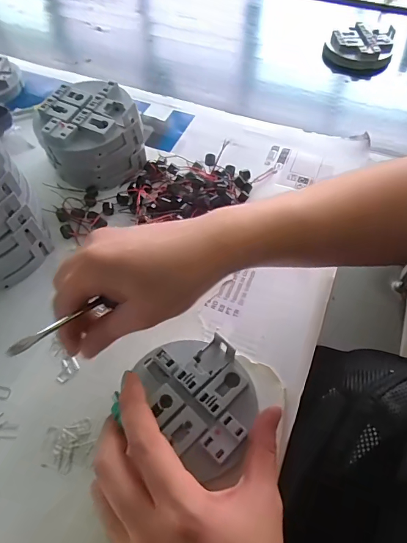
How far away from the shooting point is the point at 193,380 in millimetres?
301

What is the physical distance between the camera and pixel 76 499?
0.285 meters

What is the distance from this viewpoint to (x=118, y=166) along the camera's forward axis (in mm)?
418

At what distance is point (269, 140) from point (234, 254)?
0.919 feet

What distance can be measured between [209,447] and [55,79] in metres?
0.527

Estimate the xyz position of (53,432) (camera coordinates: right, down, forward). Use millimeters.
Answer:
(-115, 123, 301)

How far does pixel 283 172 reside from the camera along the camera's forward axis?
1.500 feet

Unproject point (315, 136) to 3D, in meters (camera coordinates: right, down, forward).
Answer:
(0.140, -0.170, 0.495)

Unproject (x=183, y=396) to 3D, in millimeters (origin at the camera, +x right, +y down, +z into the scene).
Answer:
(-15, 94, 296)

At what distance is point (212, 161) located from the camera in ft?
1.451

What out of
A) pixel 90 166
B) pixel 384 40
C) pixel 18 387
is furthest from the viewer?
pixel 384 40

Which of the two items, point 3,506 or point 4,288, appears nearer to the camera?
point 3,506

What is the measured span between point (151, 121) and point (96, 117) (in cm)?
12.0

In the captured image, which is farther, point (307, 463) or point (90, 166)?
point (90, 166)

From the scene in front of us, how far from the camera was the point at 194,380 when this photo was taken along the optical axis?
301 millimetres

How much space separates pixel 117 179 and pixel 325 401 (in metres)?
0.319

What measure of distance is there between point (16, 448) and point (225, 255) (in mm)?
212

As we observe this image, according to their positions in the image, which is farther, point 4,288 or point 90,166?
point 90,166

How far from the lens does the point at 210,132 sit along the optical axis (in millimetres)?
495

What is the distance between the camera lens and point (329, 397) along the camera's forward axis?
1.296 feet

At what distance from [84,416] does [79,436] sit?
0.017 meters

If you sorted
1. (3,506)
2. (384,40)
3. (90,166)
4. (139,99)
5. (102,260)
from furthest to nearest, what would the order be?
1. (384,40)
2. (139,99)
3. (90,166)
4. (3,506)
5. (102,260)

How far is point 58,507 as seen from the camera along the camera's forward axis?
281mm
